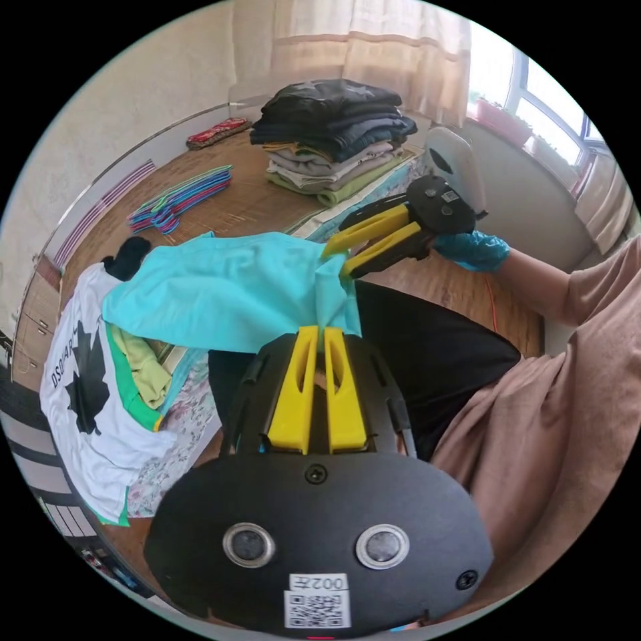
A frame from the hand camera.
The 3D distance between point 396,416 and point 332,494 comes to 3.9 cm.
Point 419,345 is farther from the camera than point 396,416 by 16.7 cm.
From the camera's viewpoint, the closer of point 252,192 and point 416,379 is point 416,379.
Of point 332,494 and point 254,211, the camera is farther from point 254,211.
Measured from the camera, point 480,290 is 105.4 cm away.
Point 252,192 and point 416,379 are 72.8 cm apart.
